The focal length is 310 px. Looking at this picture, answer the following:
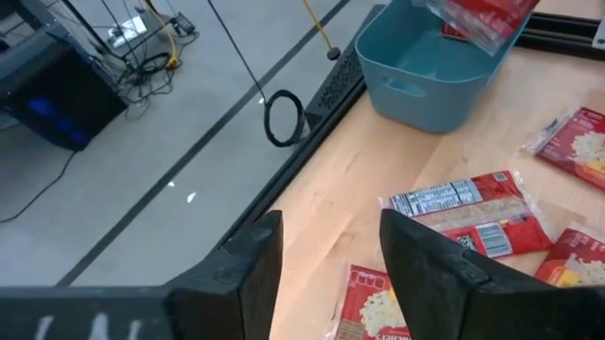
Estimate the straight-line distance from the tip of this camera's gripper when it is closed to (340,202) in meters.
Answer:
0.33

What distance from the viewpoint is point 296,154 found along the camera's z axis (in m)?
0.48

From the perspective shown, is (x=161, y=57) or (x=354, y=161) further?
(x=161, y=57)

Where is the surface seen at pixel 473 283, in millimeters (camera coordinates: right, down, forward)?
(32, 21, 58)

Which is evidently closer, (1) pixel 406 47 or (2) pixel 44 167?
(1) pixel 406 47

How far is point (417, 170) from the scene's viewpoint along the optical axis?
1.430ft

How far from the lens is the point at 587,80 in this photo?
454 millimetres

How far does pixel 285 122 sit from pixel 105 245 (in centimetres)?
108.1

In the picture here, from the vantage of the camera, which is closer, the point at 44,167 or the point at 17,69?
the point at 17,69

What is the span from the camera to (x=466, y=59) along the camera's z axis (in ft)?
1.73

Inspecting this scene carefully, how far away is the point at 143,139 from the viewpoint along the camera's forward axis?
1851 millimetres

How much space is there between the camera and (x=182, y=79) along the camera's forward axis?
2.10 meters

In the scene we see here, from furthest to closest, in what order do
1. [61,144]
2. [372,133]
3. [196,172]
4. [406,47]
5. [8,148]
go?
1. [8,148]
2. [61,144]
3. [196,172]
4. [406,47]
5. [372,133]

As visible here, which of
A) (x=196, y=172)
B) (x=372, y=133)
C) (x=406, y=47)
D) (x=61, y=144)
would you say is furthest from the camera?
(x=61, y=144)

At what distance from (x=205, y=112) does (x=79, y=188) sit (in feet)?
2.75

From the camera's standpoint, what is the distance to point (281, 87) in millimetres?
1809

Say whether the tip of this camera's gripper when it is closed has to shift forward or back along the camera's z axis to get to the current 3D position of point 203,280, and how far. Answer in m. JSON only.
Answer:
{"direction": "back", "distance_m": 0.051}

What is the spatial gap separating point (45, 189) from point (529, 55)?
7.678 ft

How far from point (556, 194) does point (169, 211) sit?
151.0 centimetres

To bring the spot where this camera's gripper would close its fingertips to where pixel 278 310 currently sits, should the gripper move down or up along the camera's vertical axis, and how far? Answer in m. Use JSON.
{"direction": "down", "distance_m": 0.148}

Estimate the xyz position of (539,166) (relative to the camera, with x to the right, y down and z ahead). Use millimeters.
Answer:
(309, -8, 399)

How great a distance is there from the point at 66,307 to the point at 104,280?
1677 millimetres

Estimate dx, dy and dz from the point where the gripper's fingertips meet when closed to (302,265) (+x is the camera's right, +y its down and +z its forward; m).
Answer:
(-0.013, 0.101, 0.285)

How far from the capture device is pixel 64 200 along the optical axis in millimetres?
1721

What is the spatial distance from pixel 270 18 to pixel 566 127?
2.24 metres

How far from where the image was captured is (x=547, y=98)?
453mm

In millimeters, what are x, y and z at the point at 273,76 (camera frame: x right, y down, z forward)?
(-193, -598, 1888)
